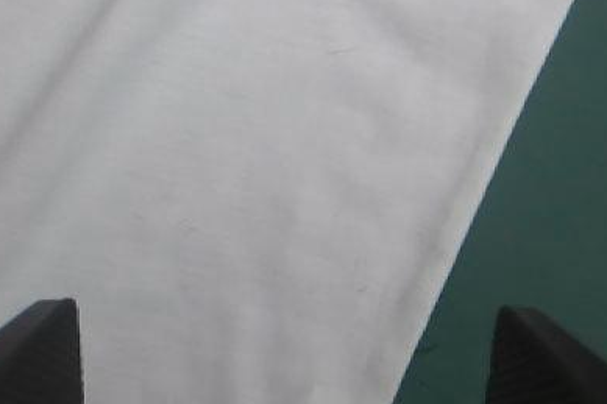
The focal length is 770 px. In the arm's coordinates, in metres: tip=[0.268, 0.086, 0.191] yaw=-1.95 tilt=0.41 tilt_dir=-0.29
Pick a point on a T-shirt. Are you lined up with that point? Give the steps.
T-shirt: pixel (94, 52)
Spot straight below the gripper: (293, 282)
Gap right in the picture ~ -0.060 m
Gap up in the picture ~ 0.067 m
Picture right, in the arm's axes = (cos(yaw), sin(yaw)) = (cos(-1.95), sin(-1.95)) = (-0.370, -0.929)
Picture up, in the arm's axes = (-sin(yaw), cos(yaw)) = (0.929, -0.370)
Move = gap right * picture right + gap up * picture up = -0.060 * (-0.370, -0.929) + 0.067 * (0.929, -0.370) = (0.084, 0.031) m
New position = tip + move = (0.268, 0.086) + (0.084, 0.031) = (0.352, 0.117) m
Length of the move = sqrt(0.084**2 + 0.031**2) = 0.090 m
Lined up (within 0.02 m)? 0.090 >= 0.02, so no
